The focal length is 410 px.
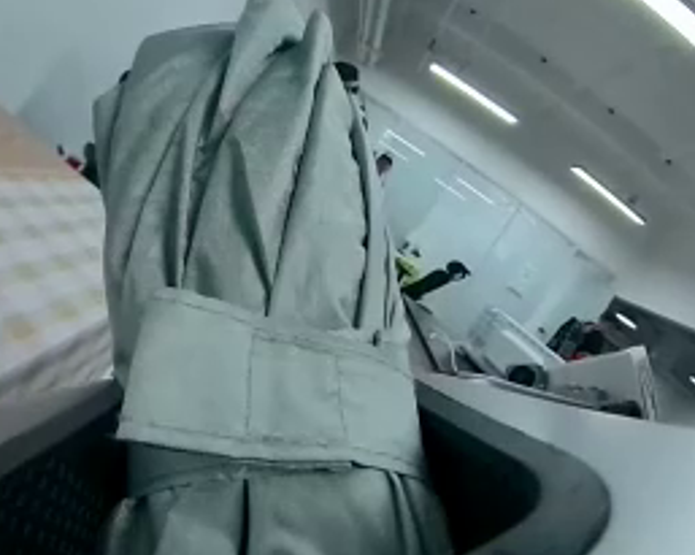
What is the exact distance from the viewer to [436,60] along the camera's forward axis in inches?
190.00

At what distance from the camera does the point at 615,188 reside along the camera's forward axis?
17.152 feet

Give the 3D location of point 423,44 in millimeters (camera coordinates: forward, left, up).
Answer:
(4835, -1107, 2973)

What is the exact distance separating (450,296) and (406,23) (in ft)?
12.219

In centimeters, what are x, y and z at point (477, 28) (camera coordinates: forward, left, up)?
(442.5, -172.7, 293.8)

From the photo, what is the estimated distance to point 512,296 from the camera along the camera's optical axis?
18.945ft

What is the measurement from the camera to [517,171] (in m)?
5.282

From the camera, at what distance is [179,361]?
0.083 meters

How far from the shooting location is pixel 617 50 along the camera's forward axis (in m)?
3.420

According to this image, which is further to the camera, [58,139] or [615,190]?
[615,190]

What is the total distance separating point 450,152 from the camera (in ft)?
17.239

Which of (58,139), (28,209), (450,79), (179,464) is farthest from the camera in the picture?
(450,79)

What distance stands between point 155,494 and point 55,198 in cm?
71.6

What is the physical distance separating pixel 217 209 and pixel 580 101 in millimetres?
5735

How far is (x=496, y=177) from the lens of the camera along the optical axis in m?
5.316

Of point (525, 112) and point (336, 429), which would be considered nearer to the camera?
point (336, 429)

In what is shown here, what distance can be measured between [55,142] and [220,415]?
1975 millimetres

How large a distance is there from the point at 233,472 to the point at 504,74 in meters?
5.778

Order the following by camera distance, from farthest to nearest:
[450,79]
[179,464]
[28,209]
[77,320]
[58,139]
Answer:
[450,79], [58,139], [28,209], [77,320], [179,464]

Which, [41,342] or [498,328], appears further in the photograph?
[498,328]

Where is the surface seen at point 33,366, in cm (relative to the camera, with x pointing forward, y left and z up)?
(35.2, 31.3, -11.0)

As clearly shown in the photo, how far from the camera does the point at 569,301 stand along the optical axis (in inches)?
227.15

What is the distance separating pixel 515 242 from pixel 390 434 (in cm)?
592.9
